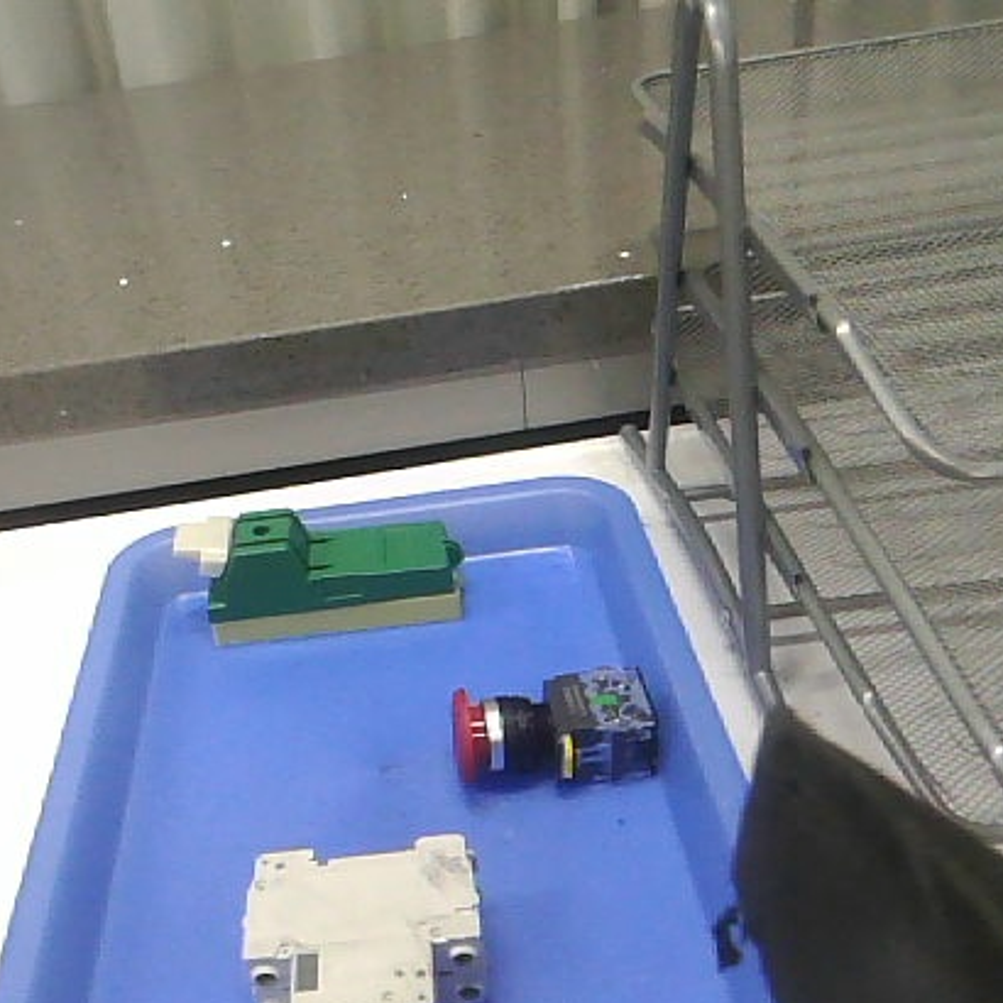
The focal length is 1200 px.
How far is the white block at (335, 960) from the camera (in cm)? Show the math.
Actual size ≈ 7.3 cm
Endpoints: (251, 968), (483, 948)
Apparent size = √((483 − 251)² + (968 − 948)²) = 233 px
Depth = focal length × actual size / apparent size = 1200 × 7.3 / 233 = 37.6 cm
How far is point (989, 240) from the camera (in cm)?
47.0
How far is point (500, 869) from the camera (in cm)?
43.9
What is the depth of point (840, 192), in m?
0.529
